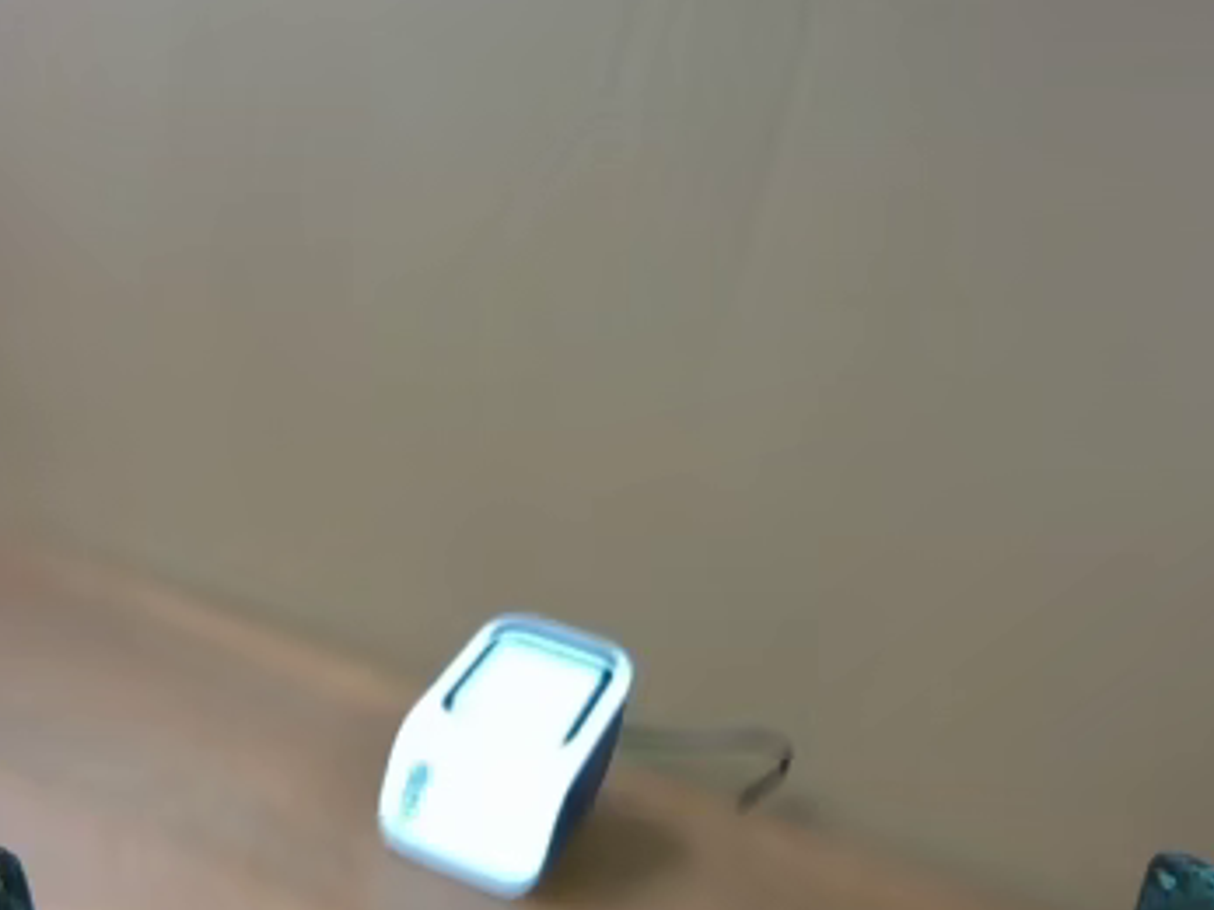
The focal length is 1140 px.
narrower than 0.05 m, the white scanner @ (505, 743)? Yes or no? no
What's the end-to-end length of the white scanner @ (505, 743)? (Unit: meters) Looks like 0.141 m.
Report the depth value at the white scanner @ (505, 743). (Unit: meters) About 0.547 m from the camera.
